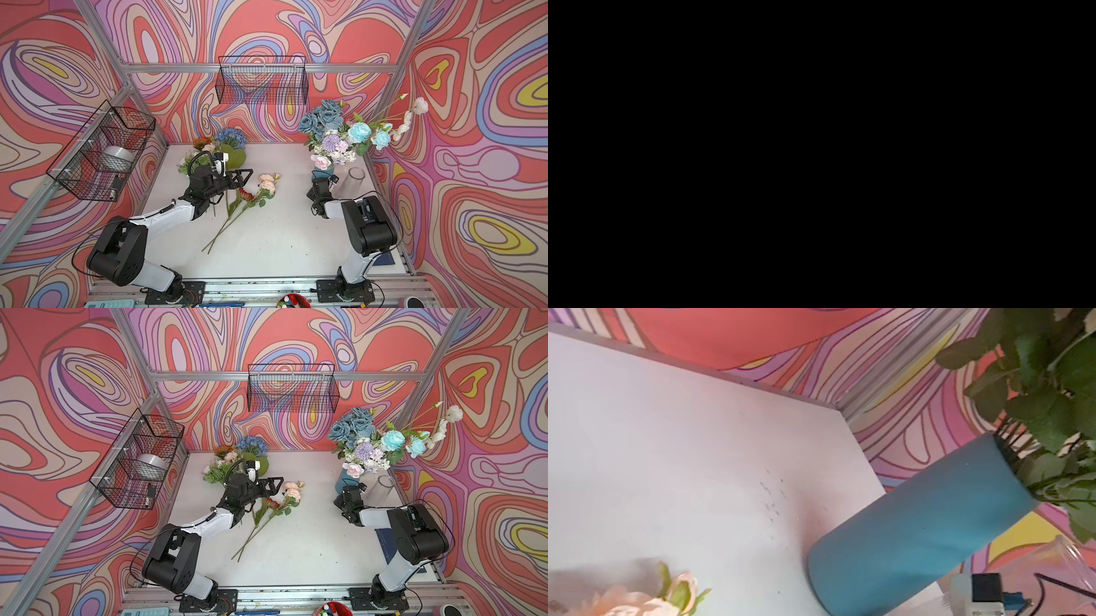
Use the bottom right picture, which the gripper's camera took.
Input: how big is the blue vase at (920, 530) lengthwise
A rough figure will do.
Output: ~21 cm
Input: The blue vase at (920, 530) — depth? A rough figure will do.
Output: ~39 cm
